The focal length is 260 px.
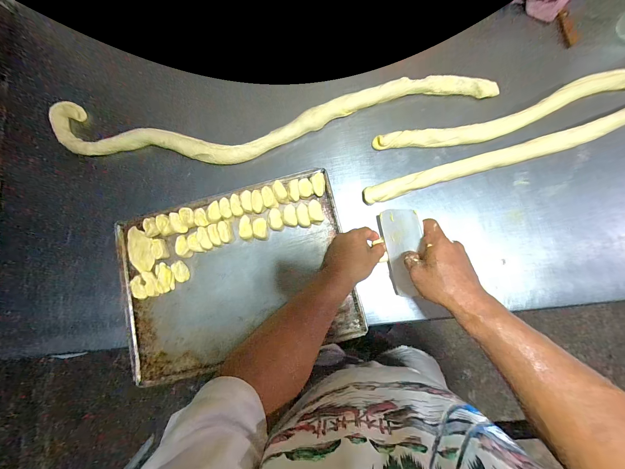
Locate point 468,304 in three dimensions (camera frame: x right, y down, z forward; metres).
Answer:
(0.187, 0.084, 0.317)

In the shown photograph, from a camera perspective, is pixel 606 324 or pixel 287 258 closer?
pixel 287 258

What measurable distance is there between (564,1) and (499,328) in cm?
67.5

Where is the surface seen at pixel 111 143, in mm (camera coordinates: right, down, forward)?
(-433, -196, 570)

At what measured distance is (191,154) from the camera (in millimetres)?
556

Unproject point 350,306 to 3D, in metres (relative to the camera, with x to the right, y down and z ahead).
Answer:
(0.071, 0.134, 0.494)

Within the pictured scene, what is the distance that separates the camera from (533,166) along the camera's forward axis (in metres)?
0.508

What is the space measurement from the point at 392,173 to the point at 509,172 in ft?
0.716

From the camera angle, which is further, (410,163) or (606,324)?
(606,324)

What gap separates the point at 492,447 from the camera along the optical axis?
0.227 m

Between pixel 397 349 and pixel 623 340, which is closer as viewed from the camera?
pixel 397 349

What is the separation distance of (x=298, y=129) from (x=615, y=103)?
61.1 cm

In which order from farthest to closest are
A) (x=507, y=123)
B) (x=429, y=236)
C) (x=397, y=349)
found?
(x=397, y=349)
(x=507, y=123)
(x=429, y=236)

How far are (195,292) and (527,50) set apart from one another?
0.865 m

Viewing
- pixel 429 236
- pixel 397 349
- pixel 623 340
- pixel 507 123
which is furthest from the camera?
pixel 623 340

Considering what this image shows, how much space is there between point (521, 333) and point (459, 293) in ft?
0.231

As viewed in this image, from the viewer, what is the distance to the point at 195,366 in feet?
1.680

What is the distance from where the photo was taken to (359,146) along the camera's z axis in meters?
0.545

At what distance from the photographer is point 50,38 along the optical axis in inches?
21.95

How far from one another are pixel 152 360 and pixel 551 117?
92.1 cm

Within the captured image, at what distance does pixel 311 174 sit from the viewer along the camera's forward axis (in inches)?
20.46

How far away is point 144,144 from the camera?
0.573m

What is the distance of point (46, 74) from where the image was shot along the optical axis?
0.565 m
